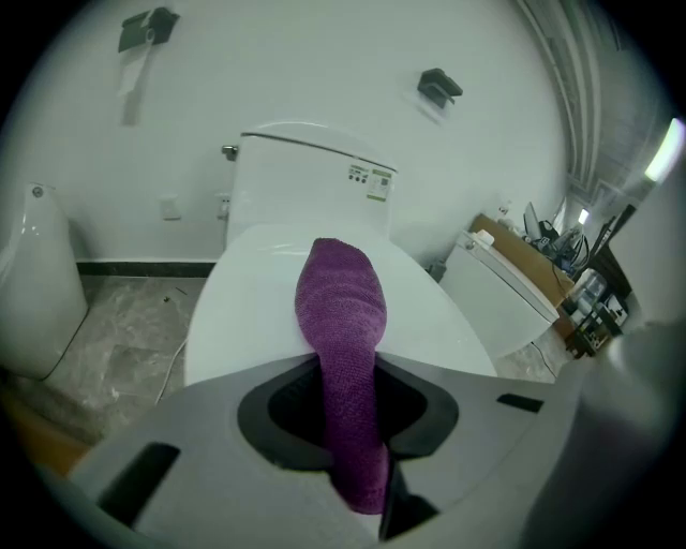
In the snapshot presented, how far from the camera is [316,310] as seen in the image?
0.101 metres

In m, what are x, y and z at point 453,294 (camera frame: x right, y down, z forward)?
(0.639, 0.118, 0.830)

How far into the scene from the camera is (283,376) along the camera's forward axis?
69 millimetres

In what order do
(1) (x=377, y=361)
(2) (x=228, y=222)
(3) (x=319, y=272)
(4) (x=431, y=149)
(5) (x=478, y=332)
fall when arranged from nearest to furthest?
1. (1) (x=377, y=361)
2. (3) (x=319, y=272)
3. (2) (x=228, y=222)
4. (4) (x=431, y=149)
5. (5) (x=478, y=332)

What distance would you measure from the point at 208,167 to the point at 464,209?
138.9 cm

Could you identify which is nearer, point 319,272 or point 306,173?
point 319,272

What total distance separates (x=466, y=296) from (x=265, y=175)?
3.322ft

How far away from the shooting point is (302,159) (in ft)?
0.923

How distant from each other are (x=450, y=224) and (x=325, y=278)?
117.8cm

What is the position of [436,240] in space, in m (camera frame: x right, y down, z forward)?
(0.644, -0.229, 1.018)

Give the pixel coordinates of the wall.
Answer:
(322, 64)

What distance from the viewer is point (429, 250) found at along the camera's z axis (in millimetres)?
1058

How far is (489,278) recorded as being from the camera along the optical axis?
0.644m

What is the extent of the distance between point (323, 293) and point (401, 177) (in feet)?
2.573

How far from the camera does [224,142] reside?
1.244ft

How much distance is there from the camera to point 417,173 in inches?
26.49

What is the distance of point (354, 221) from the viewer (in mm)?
389

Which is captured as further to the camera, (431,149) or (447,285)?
(447,285)
